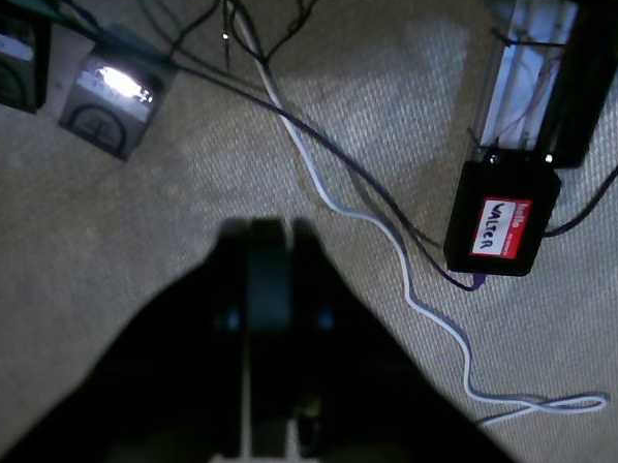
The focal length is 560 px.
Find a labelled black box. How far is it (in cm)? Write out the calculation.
Pixel: (499, 228)
Edges: (489, 273), (516, 156)
Size in pixels = √((516 - 489)² + (273 - 156)²) = 120 px
True size ≈ 13.2 cm
Distance from the camera = focal length · true size / size in pixels = 560 · 13.2 / 120 = 61.6 cm
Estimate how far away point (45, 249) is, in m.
0.782
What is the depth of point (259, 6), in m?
0.581
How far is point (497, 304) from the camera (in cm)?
71.6
